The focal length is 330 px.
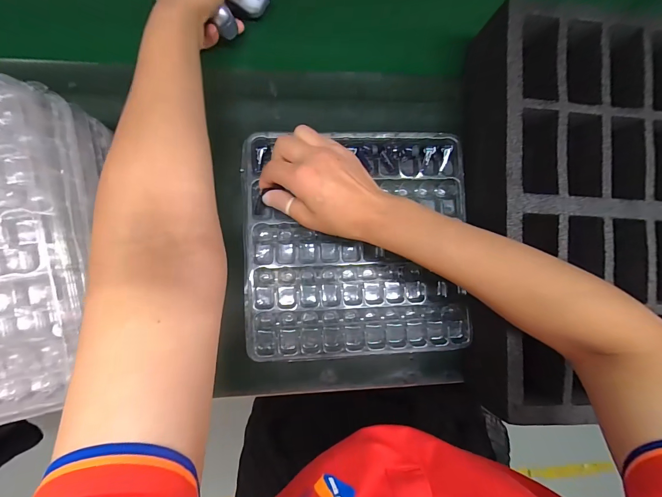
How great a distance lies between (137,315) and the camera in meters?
0.180

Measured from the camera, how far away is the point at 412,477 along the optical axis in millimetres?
249

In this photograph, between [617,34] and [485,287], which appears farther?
[617,34]

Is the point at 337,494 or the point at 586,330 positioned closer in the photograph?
the point at 337,494

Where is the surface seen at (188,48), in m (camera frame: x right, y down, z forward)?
(-0.123, -0.173, 0.286)

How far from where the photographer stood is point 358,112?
1.313 ft

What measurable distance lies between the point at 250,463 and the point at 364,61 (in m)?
0.546

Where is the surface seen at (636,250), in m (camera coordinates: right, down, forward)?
(0.333, 0.002, 0.360)

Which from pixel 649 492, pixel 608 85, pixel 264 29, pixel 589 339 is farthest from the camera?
pixel 264 29

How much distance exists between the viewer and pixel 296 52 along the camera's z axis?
16.02 inches

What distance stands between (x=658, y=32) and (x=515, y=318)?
35.4 centimetres

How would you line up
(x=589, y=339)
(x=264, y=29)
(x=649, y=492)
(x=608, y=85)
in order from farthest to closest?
(x=264, y=29), (x=608, y=85), (x=589, y=339), (x=649, y=492)

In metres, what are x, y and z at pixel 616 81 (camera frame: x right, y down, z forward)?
(0.303, -0.177, 0.350)

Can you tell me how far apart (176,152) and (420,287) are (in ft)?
0.927

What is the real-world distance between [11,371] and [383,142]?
40.2 centimetres

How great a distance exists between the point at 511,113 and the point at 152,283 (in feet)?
1.170

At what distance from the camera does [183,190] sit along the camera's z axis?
0.234m

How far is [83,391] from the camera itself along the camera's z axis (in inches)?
6.50

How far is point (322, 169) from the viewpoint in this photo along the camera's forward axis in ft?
0.957

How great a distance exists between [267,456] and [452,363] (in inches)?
10.38

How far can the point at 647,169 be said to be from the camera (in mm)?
348

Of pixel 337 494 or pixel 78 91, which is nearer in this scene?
pixel 337 494

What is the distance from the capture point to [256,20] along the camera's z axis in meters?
0.406
